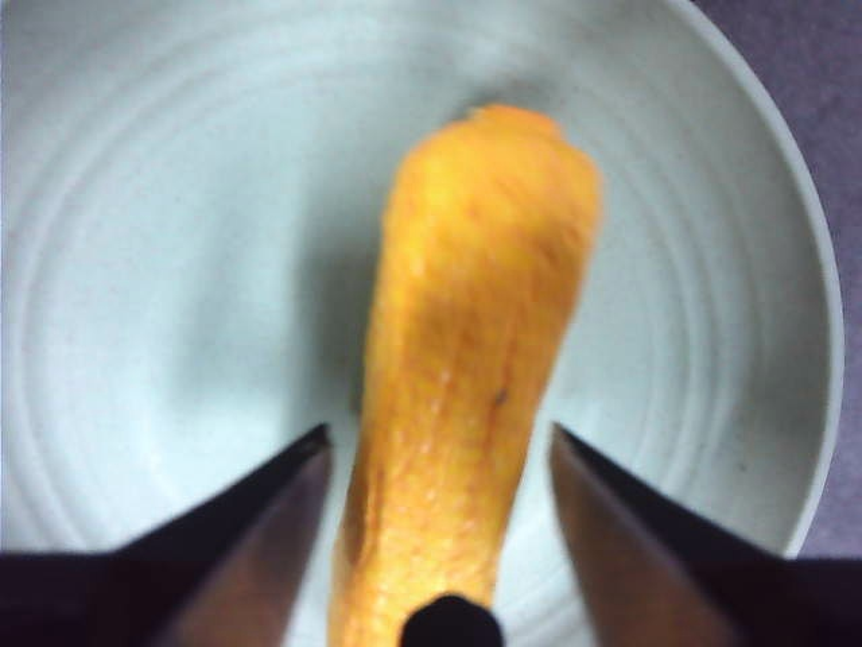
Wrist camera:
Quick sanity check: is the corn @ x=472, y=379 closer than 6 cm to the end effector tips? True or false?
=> true
